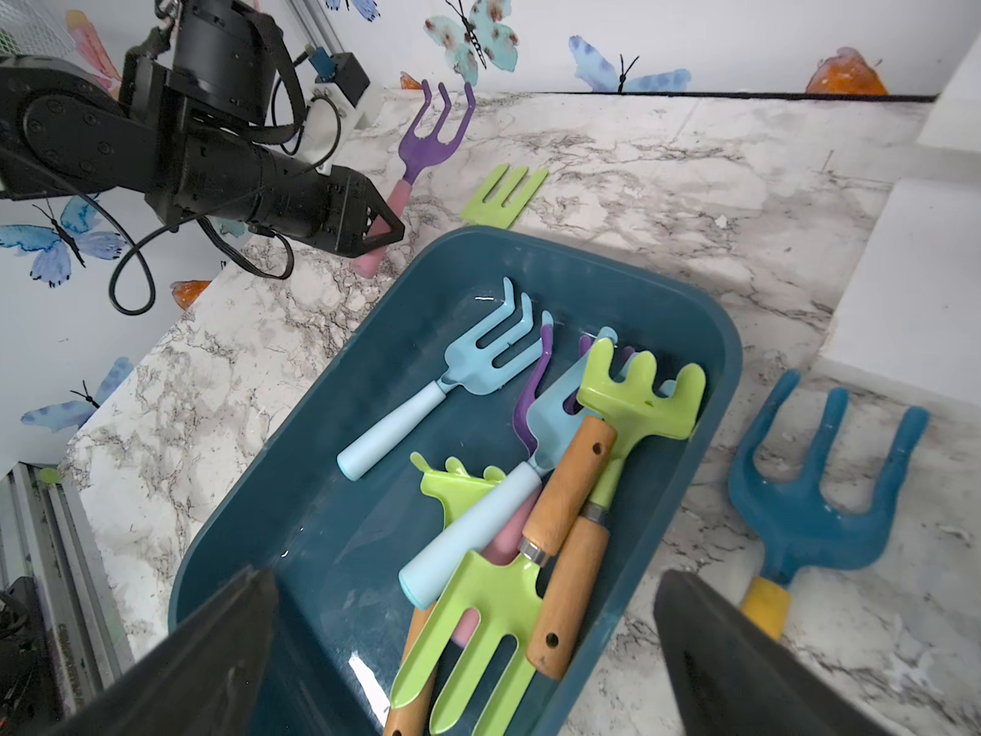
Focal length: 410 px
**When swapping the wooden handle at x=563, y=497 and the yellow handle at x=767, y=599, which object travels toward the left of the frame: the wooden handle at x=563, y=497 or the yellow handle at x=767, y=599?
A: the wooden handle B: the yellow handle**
B

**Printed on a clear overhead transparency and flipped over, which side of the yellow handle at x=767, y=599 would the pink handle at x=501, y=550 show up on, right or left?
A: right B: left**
A

